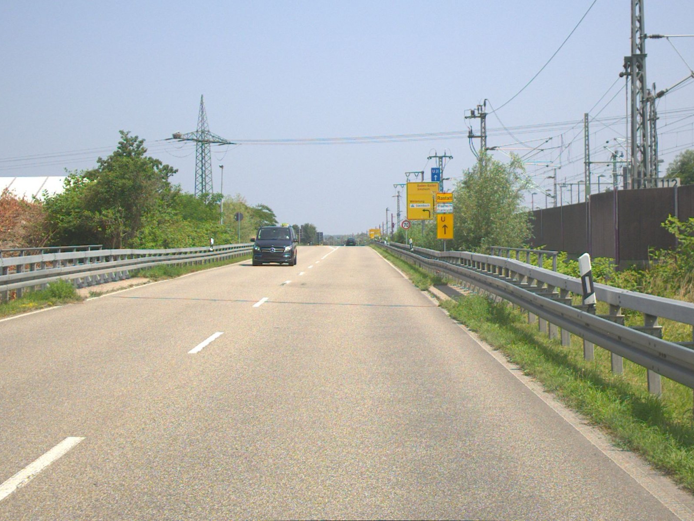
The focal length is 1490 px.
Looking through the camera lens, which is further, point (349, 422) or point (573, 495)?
point (349, 422)

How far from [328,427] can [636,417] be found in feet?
8.03

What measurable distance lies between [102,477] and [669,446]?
384 centimetres

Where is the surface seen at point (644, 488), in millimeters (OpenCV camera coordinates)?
(1818, 1383, 9052)

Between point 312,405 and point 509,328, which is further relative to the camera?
point 509,328

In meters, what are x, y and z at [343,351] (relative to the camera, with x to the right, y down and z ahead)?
(-0.05, 1.19, 19.57)

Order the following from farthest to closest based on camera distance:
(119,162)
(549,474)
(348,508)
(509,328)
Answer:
(119,162), (509,328), (549,474), (348,508)

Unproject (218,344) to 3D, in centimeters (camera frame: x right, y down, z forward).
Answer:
(-177, 115, 2052)

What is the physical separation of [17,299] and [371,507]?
22919 millimetres

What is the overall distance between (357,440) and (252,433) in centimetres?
87

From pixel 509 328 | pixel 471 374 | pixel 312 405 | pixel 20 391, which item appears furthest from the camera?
pixel 509 328

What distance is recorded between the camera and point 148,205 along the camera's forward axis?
2107 inches

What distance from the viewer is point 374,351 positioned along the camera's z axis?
19535 millimetres

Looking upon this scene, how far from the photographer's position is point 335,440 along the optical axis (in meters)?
11.1

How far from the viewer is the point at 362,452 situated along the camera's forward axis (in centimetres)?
1056

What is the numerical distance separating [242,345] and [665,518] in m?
12.8

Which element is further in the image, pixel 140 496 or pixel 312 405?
pixel 312 405

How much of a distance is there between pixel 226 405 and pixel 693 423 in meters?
4.14

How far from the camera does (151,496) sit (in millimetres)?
8775

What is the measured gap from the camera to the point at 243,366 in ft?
56.7

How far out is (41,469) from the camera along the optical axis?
9.71 m

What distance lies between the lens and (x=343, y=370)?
16909 mm

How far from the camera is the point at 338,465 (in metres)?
9.95
